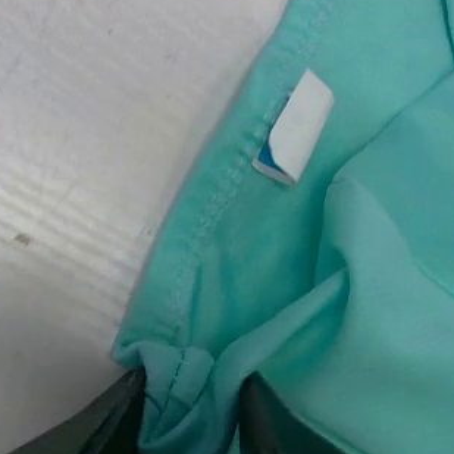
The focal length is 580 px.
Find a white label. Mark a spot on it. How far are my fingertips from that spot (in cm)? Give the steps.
Where the fingertips would meet: pixel (193, 380), depth ≈ 14.9 cm
White label: pixel (294, 128), depth ≈ 15.7 cm
Forward = object depth − fingertip depth = 15.7 − 14.9 = 0.8 cm
Right of the fingertips ≈ 2.7 cm
Down from the fingertips ≈ -6.7 cm
Distance = √(forward² + right² + down²) = √(0.8² + 2.7² + (-6.7)²) = 7.3 cm
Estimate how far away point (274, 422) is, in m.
0.104
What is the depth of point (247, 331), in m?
0.155
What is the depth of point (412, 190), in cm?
16.6
